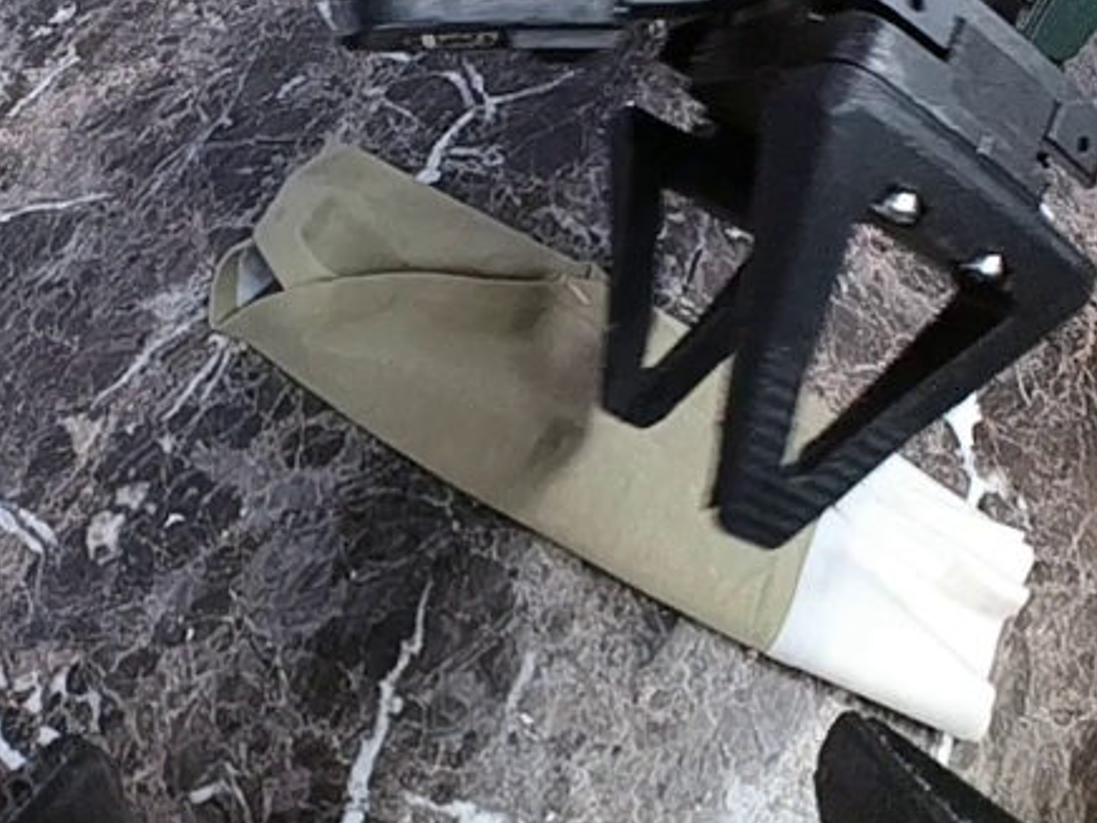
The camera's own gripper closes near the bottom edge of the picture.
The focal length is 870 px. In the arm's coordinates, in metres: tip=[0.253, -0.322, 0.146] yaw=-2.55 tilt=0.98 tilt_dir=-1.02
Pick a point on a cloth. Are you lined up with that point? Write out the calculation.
Cloth: pixel (408, 308)
Going straight down, the gripper lands at: (439, 805)
Offset right in the image ≈ -0.009 m
Offset up in the image ≈ 0.136 m
Image right, in the arm's axes = (cos(yaw), sin(yaw)) = (cos(-2.55), sin(-2.55)) = (-0.830, -0.558)
Image up, in the arm's axes = (-sin(yaw), cos(yaw)) = (0.558, -0.830)
Move = offset right × image right + offset up × image up = -0.009 × (-0.830, -0.558) + 0.136 × (0.558, -0.830) = (0.083, -0.108) m
Goal = tip + move = (0.253, -0.322) + (0.083, -0.108) = (0.336, -0.430) m
Length of the move = √(0.083² + (-0.108)²) = 0.136 m
Lined up (within 0.02 m)? 0.136 ≥ 0.02, so no
